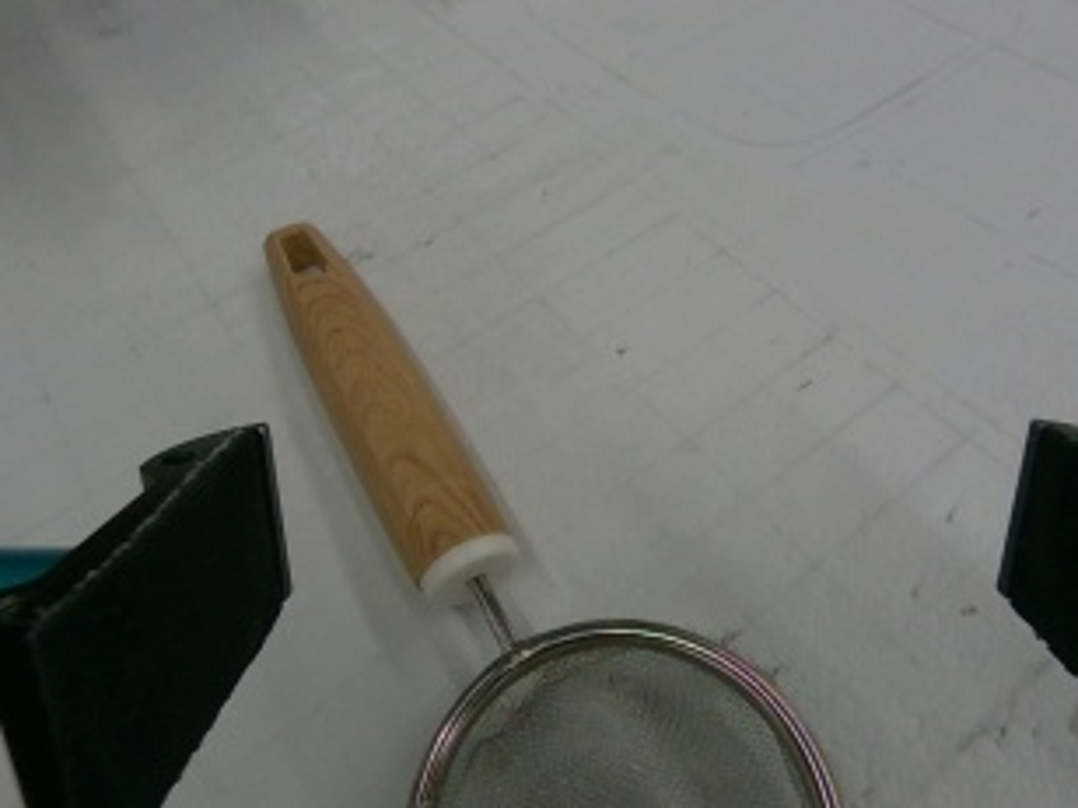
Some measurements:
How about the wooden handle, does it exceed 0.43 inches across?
Yep

